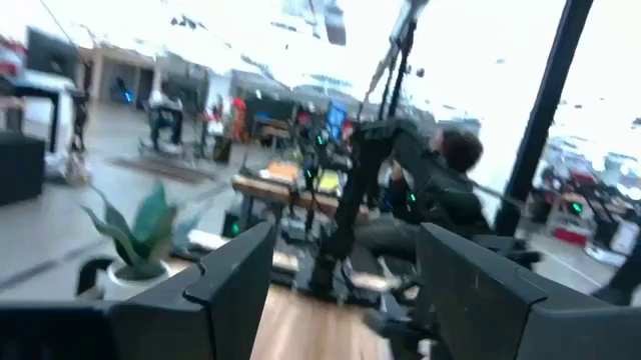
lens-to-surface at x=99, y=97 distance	5.21 m
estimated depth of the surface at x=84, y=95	3.65 m
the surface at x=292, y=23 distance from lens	4.71 m
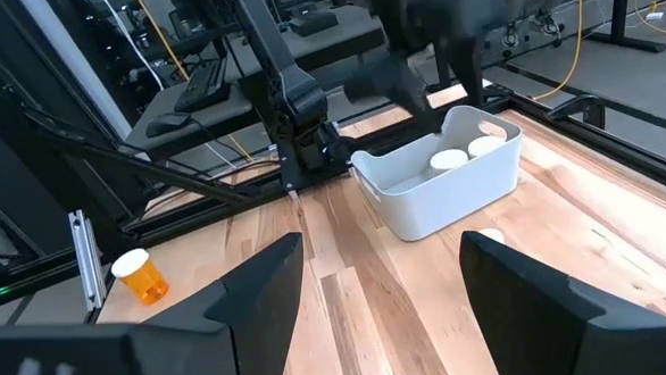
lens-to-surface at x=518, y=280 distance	0.07 m
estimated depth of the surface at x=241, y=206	0.63 m
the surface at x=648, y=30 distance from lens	2.62 m
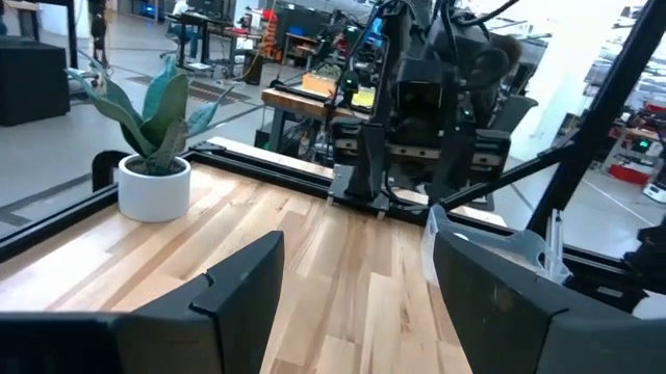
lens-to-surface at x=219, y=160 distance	0.74 m
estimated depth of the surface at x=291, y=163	0.85 m
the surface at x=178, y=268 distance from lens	0.43 m
